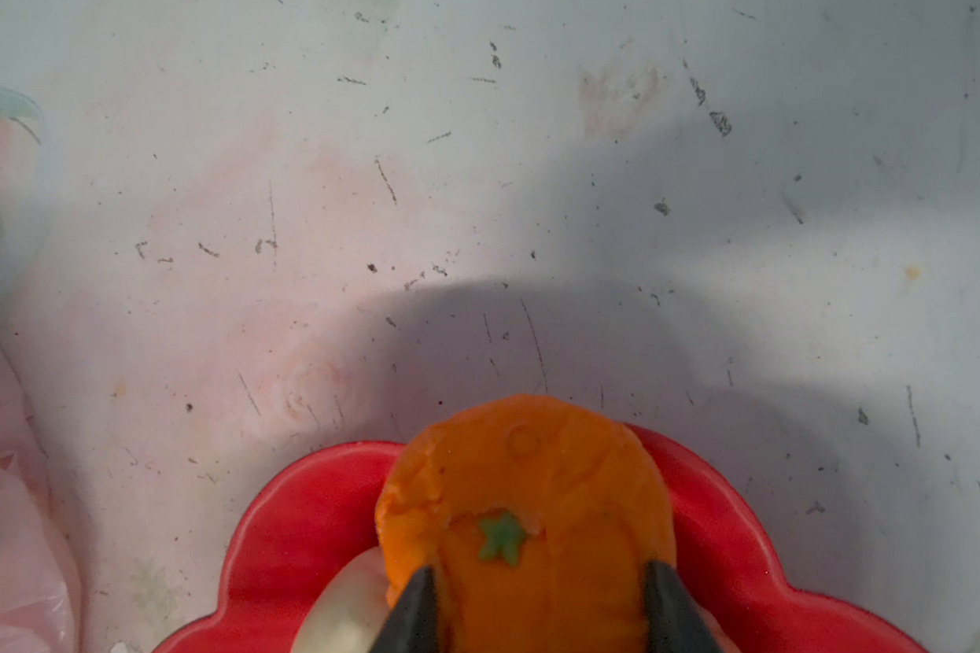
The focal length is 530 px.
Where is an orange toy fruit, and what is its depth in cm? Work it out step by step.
Position in the image: (525, 498)
Endpoints: (386, 567), (643, 567)
Size in pixels = 643 − 386 = 257 px
True size ≈ 4.3 cm
Distance = focal length × true size ÷ size in pixels = 530 × 4.3 ÷ 257 = 8.9 cm
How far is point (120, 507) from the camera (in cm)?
22.2
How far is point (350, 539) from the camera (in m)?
0.164
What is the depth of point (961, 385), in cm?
16.9
